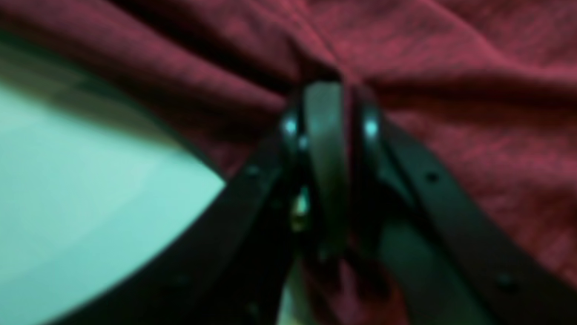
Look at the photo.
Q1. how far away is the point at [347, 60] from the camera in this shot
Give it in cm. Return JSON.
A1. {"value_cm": 12.3}

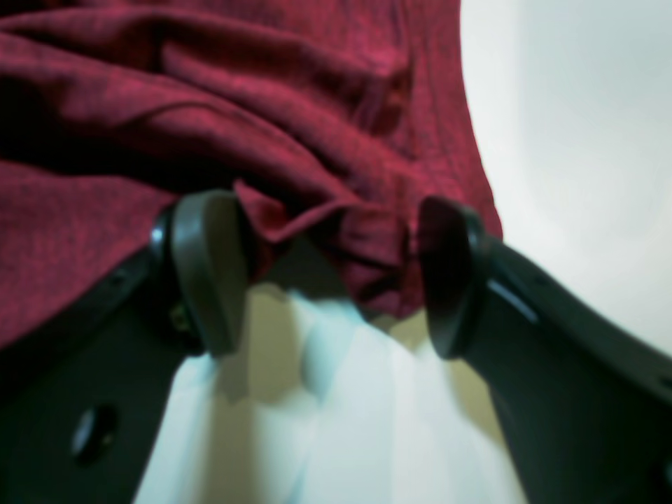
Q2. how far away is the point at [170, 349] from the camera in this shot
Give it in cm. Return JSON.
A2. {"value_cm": 8.2}

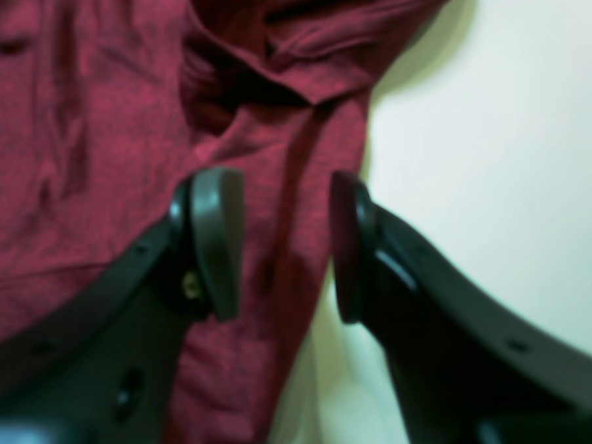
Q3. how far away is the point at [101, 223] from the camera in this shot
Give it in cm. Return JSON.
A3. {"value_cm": 12.9}

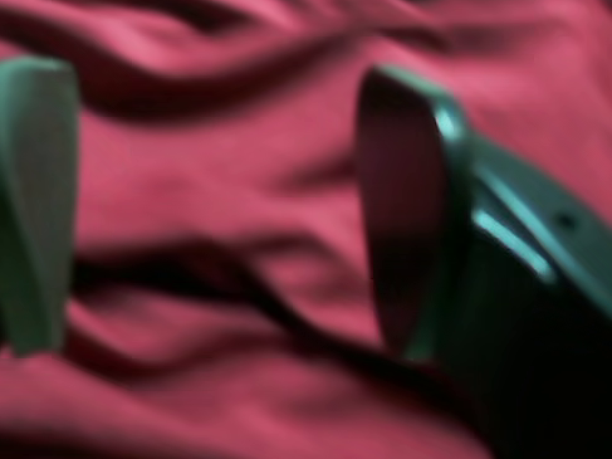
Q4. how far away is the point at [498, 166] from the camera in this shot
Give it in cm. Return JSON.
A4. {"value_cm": 8.6}

